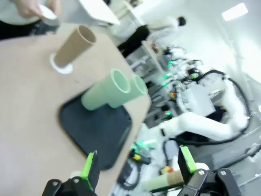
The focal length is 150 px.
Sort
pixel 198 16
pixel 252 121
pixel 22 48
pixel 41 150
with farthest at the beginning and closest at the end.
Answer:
pixel 198 16 > pixel 252 121 > pixel 22 48 > pixel 41 150

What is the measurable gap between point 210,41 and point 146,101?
159.69 inches

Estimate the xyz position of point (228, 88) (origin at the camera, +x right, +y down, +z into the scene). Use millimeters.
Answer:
(642, -75, 816)

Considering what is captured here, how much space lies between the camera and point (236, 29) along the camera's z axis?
248.5 centimetres

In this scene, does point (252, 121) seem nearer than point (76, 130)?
No

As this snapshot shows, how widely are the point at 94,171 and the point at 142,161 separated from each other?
799mm

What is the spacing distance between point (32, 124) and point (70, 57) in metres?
0.254

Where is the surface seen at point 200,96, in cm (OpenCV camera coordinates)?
(113.8, -6.1, 221.4)

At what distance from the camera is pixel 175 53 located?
2.140 m

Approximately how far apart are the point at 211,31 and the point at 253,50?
163.9 cm

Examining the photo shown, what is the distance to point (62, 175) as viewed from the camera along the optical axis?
0.318 m

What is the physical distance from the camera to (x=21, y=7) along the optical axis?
0.367 metres

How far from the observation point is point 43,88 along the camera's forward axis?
397 millimetres

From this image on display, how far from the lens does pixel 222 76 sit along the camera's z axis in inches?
32.49

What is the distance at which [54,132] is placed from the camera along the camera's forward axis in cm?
36.6

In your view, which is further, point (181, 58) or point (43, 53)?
point (181, 58)

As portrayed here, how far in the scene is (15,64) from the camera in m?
0.335

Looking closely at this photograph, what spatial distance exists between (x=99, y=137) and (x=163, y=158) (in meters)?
0.847

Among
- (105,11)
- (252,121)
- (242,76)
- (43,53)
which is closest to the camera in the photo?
(43,53)

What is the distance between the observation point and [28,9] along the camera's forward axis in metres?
0.384

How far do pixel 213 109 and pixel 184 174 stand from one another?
88.71 inches

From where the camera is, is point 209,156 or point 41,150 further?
point 209,156

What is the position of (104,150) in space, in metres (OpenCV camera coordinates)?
(-0.089, 0.173, 0.485)
